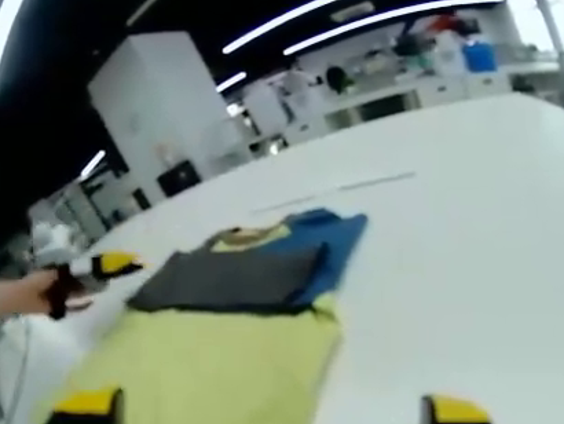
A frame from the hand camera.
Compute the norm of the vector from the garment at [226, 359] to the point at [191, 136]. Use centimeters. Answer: 290.0 cm
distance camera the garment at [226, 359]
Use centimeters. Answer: 20.4 cm
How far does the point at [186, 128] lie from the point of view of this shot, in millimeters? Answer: 2787 mm
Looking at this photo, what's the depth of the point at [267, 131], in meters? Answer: 2.548 m
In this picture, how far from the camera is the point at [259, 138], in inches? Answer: 101.0 in
